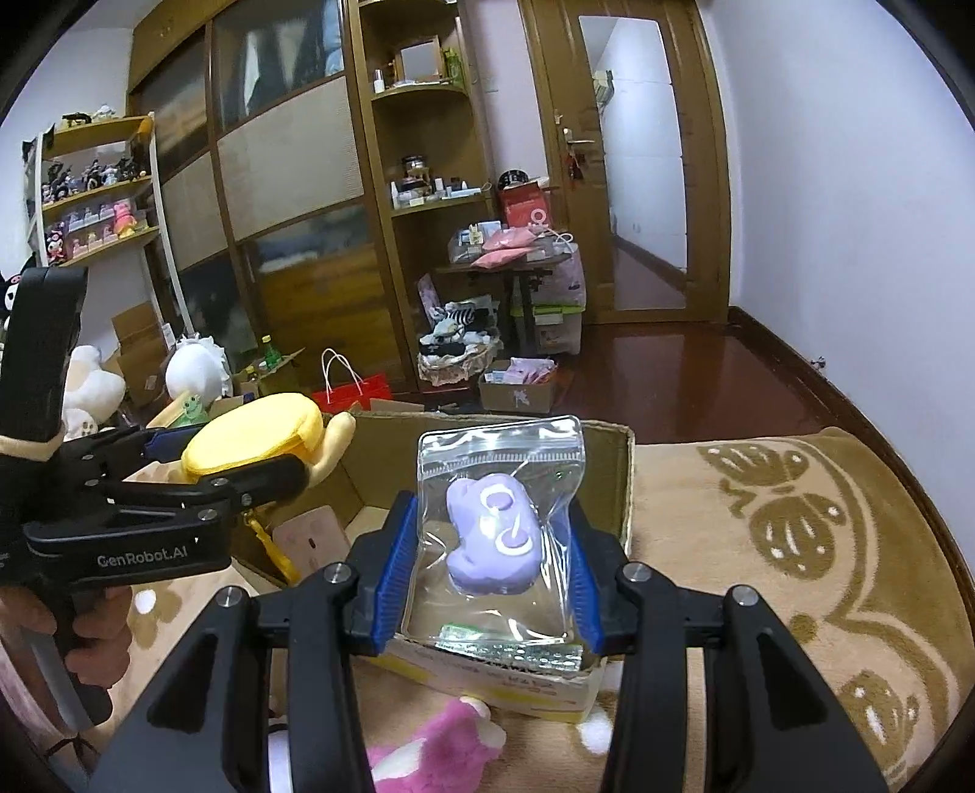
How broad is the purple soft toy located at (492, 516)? approx. 2.4 centimeters
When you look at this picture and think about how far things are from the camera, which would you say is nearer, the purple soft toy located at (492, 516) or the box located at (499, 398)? the purple soft toy
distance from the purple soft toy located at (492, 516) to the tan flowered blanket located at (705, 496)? approx. 25.3 centimeters
